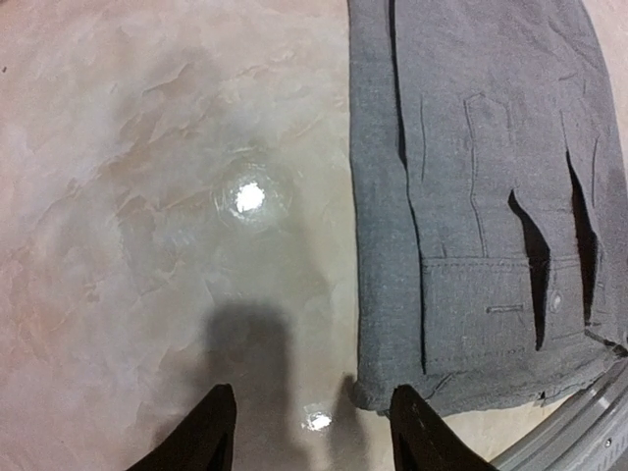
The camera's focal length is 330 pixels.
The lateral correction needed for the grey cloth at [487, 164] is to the right.
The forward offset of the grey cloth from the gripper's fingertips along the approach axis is 9.8 centimeters.
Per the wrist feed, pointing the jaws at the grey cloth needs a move up.
